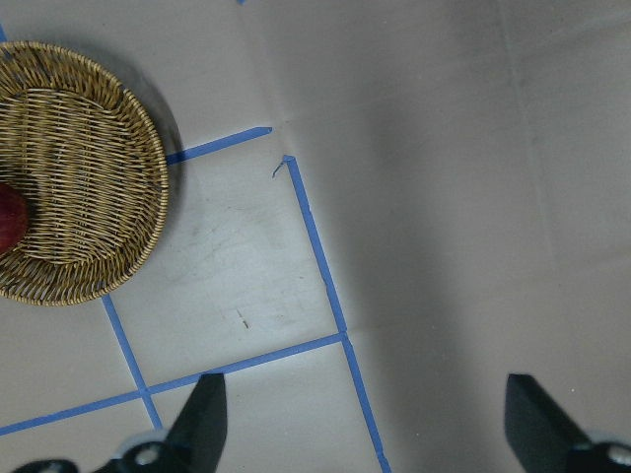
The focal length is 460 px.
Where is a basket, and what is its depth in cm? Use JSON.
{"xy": [80, 168], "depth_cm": 45.9}
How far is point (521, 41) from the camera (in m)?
0.447
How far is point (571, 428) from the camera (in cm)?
11.3
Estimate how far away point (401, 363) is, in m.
0.506
